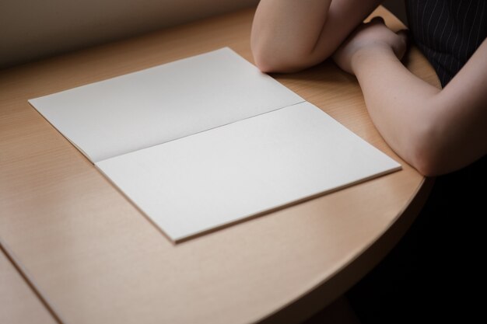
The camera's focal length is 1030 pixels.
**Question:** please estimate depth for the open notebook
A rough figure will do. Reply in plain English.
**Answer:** About 4 ft.

